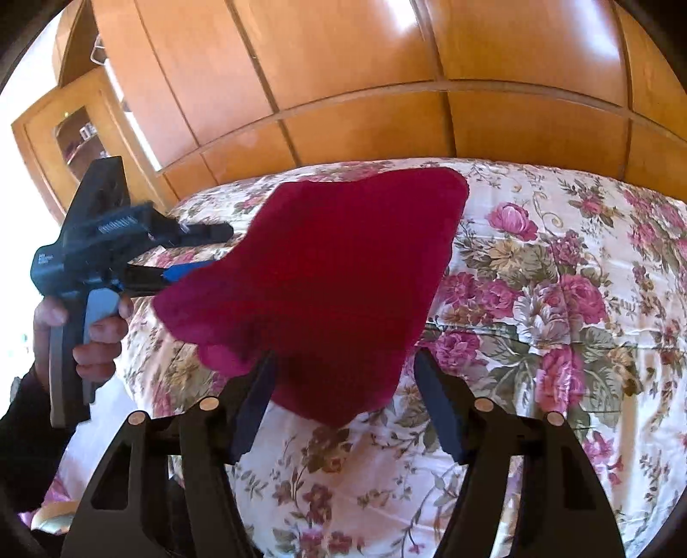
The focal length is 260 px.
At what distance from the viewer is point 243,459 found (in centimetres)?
16.4

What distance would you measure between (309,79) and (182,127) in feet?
1.786

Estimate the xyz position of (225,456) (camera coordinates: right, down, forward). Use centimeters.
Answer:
(-3.3, 4.7, 5.7)

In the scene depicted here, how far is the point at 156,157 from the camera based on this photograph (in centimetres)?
84.6

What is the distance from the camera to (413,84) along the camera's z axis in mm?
374

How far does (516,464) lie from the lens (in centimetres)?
11.0

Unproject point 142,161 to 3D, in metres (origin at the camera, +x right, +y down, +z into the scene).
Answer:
(-1.822, -1.140, 1.670)

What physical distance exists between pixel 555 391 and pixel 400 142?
1.699 ft

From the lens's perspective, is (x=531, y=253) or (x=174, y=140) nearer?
(x=531, y=253)

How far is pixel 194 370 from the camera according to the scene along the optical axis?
0.793 ft

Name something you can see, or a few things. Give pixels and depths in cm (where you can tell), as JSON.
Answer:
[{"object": "floral bedspread", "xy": [537, 275], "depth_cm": 19.5}, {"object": "small dark red cloth", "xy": [318, 275]}, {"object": "glass-fronted cabinet", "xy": [73, 137]}]

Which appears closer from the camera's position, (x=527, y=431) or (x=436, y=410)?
(x=527, y=431)

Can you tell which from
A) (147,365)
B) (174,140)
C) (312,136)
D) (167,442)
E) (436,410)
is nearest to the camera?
(167,442)

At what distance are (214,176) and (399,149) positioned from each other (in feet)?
2.187

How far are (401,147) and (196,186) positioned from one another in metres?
0.828

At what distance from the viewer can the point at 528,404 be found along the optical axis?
132 millimetres

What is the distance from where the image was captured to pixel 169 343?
0.927 ft

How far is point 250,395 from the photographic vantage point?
0.271 feet
